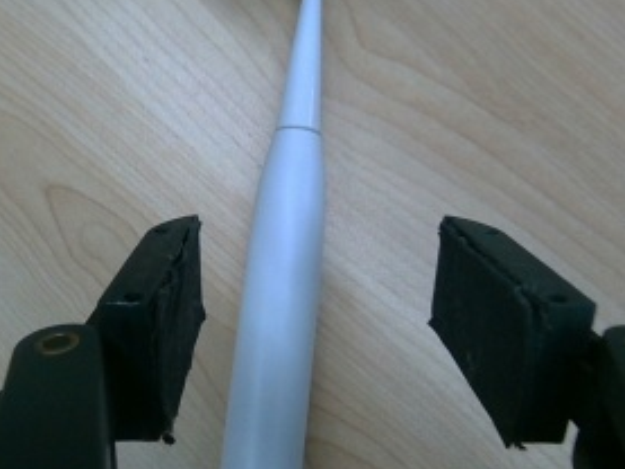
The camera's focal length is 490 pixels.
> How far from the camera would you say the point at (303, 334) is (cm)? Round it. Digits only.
15
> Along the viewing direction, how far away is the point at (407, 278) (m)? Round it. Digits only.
0.17
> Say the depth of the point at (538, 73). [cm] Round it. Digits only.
18
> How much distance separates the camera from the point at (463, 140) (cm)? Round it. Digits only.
18
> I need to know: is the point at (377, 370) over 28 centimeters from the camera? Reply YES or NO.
NO
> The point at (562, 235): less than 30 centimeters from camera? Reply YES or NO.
YES
